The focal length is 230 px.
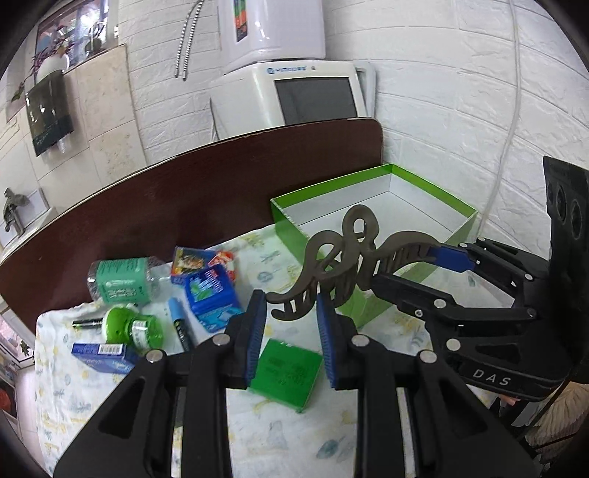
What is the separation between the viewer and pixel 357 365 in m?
0.069

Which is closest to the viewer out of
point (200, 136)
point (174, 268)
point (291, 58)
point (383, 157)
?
point (174, 268)

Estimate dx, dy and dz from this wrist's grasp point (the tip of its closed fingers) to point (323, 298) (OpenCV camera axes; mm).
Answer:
(14, -5, -17)

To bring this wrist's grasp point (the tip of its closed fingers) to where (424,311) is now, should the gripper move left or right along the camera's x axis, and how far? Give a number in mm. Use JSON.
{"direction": "right", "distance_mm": 65}

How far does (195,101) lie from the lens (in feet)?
1.937

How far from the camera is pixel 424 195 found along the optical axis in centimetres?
37.1

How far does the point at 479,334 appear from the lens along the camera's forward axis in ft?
0.248

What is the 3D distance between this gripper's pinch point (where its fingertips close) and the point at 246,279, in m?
0.182

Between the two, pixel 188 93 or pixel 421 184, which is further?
pixel 188 93

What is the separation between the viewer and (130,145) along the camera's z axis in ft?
1.777

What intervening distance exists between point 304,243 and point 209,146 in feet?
0.554

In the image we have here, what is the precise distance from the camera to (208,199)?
0.932 ft

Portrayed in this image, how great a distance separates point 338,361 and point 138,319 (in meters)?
0.236

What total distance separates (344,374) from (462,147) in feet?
1.213

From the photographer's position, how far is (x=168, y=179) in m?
0.242

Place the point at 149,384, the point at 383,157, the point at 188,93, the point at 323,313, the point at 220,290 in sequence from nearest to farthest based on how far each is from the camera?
the point at 149,384 < the point at 323,313 < the point at 220,290 < the point at 383,157 < the point at 188,93

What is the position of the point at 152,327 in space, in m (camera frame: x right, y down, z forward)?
(-0.163, 0.098, 0.205)

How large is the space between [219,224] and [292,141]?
15.9 cm

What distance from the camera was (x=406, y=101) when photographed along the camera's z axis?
0.313 m

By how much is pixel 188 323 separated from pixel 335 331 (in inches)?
8.90

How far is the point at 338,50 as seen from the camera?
0.371 m

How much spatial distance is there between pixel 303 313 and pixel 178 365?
3.13 inches

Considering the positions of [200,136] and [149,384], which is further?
[200,136]

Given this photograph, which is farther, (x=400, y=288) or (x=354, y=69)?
(x=354, y=69)

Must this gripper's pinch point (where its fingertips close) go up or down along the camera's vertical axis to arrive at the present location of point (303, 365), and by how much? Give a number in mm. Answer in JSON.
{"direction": "down", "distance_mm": 81}

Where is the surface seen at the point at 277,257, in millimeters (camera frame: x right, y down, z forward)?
(-28, 24, 328)

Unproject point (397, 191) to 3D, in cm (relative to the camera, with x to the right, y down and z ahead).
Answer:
(21.0, -10.4, 43.0)
